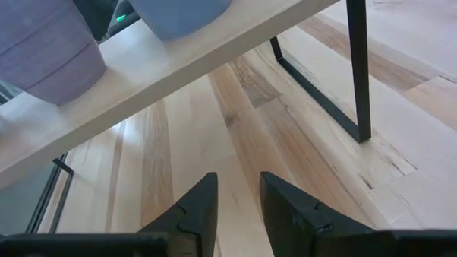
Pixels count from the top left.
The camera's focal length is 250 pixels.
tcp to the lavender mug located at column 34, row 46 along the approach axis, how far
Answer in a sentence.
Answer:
Ignoring sideways offset, the lavender mug located at column 34, row 46 is ahead of the fingertips along the gripper's axis by 8.7cm.
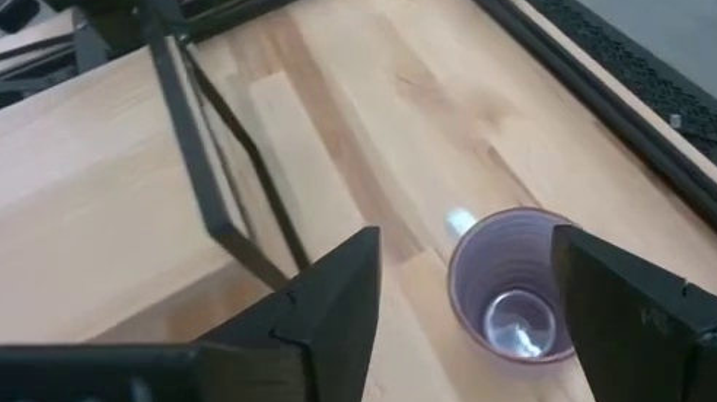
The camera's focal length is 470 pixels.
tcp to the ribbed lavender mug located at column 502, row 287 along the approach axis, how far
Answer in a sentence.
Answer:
Ignoring sideways offset, the ribbed lavender mug located at column 502, row 287 is ahead of the fingertips along the gripper's axis by 18.2cm.
